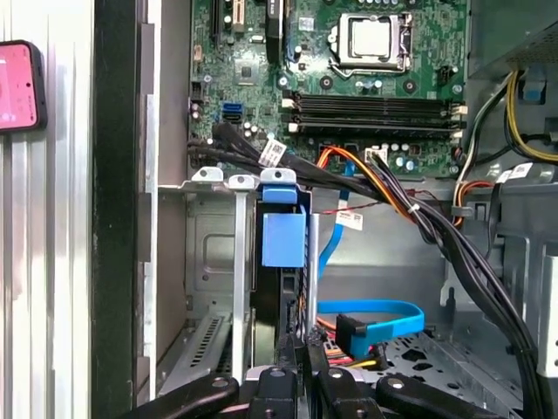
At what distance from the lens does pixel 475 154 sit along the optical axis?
30.7 cm

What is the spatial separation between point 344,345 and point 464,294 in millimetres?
144

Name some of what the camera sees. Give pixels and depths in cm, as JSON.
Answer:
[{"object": "drive cage", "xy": [204, 252], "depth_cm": 32.2}, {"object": "disk", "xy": [283, 262], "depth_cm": 17.0}]

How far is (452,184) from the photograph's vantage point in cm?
32.0

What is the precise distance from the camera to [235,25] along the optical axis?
0.956 feet

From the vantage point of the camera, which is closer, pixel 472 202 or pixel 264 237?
pixel 264 237

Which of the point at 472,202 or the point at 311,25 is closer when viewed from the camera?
the point at 472,202

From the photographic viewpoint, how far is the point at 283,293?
6.89 inches

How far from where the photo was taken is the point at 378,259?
332 millimetres

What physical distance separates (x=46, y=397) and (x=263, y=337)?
0.290m

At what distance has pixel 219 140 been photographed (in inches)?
10.89

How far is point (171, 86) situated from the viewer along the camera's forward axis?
253 millimetres

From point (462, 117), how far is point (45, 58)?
38.8 centimetres

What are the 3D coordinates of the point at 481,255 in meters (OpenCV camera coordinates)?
(0.142, 0.028, 0.238)

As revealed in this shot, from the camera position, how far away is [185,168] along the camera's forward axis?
0.975 ft

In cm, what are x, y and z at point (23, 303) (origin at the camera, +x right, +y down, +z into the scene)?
(-24.3, 8.5, 32.7)

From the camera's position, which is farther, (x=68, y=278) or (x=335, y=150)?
(x=68, y=278)

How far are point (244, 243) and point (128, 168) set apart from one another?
2.50 inches
